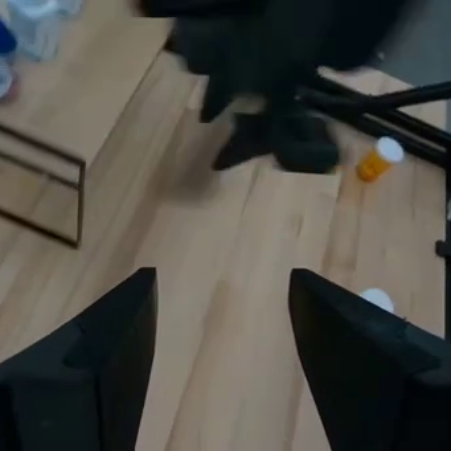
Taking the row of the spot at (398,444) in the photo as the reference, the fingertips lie above it.
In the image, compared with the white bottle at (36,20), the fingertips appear lower.
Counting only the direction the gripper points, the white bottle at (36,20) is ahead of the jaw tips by 37.2 cm.
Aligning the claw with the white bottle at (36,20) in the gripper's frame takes 16.7 cm left and 9.5 cm up.
